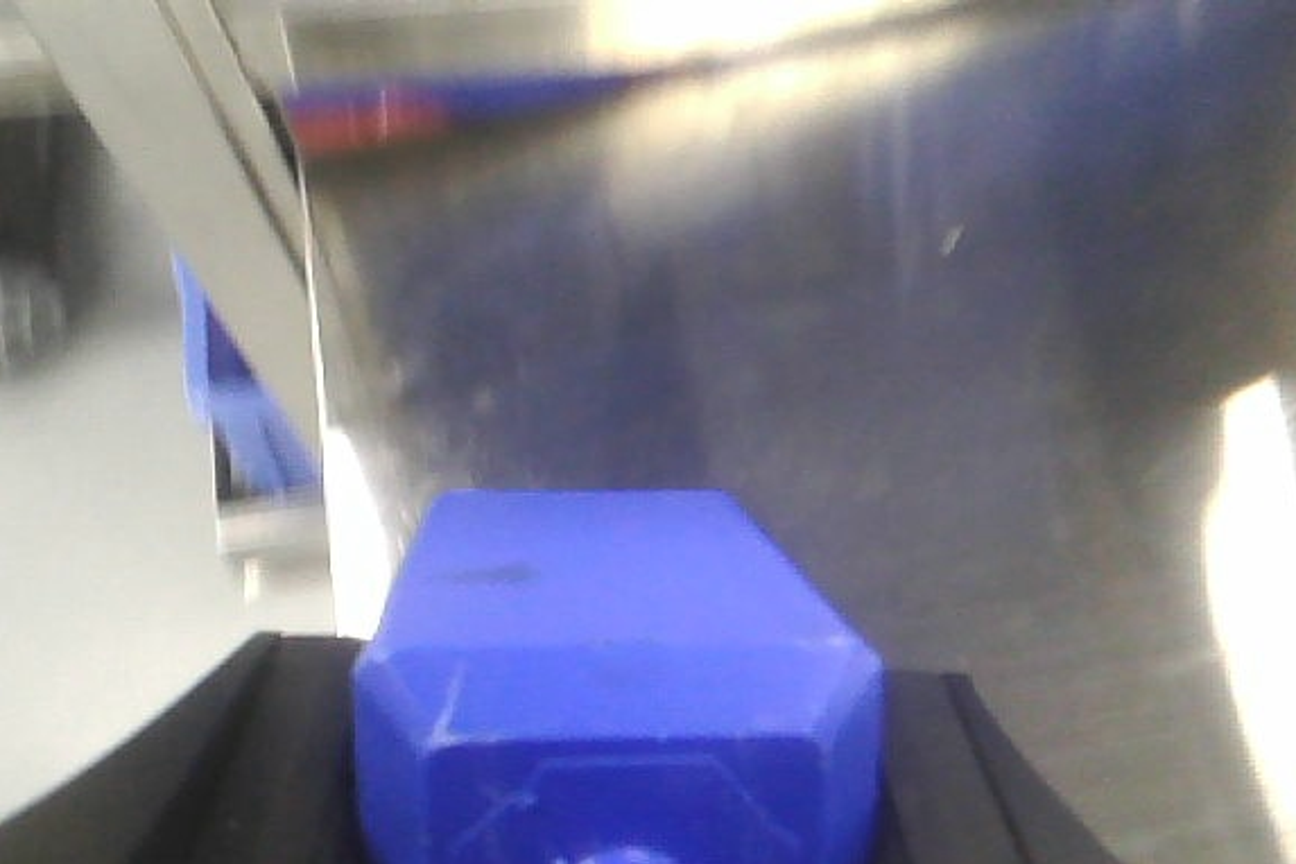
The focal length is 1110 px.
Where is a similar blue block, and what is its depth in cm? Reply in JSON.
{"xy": [620, 713], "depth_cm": 8.4}
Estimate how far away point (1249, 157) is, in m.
0.45
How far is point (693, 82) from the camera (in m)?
0.48
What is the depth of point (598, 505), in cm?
14.0
